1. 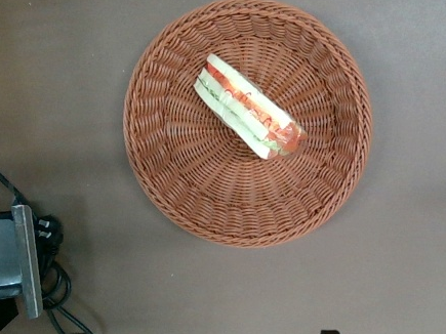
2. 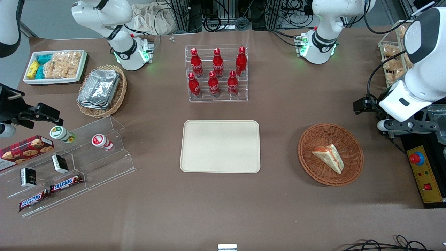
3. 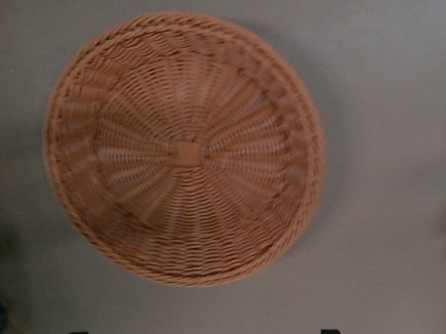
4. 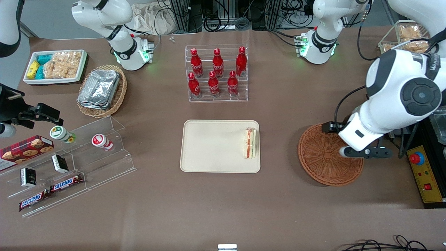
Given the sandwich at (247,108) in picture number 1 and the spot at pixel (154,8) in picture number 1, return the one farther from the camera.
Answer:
the spot at pixel (154,8) in picture number 1
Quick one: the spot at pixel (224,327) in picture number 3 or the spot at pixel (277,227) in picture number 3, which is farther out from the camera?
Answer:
the spot at pixel (224,327) in picture number 3
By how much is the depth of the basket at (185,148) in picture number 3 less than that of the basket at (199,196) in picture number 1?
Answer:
7.0cm
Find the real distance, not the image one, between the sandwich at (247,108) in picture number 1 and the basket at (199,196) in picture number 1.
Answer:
16.2cm
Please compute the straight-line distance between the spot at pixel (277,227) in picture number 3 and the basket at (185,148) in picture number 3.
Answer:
13.7cm
